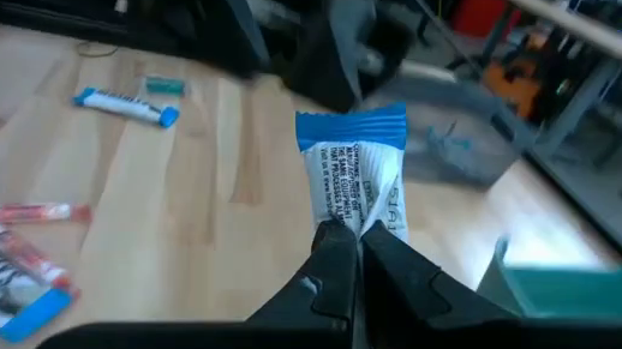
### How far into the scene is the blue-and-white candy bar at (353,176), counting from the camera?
4.1 inches.

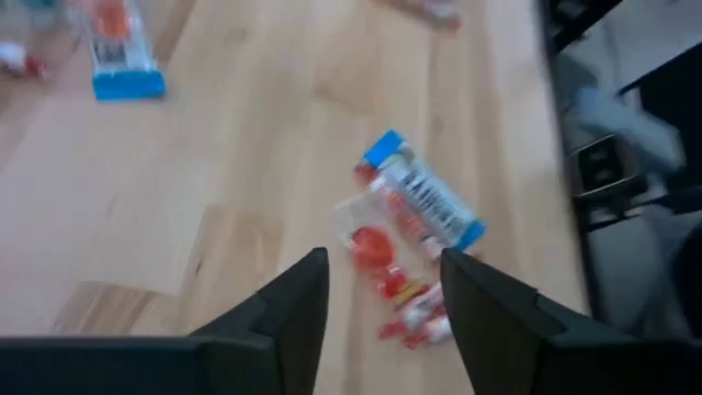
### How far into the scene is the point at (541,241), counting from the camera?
10.6 inches.

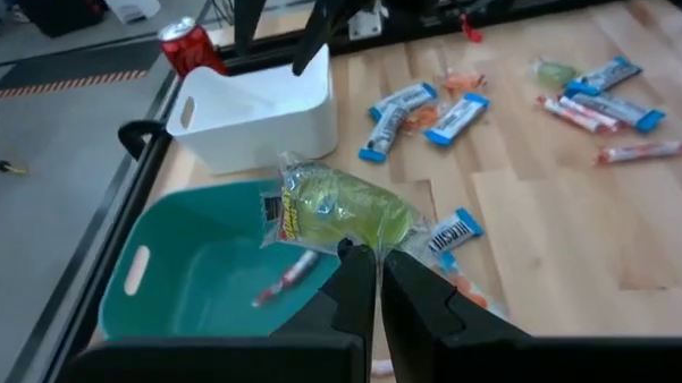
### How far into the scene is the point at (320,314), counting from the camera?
2.6 inches.

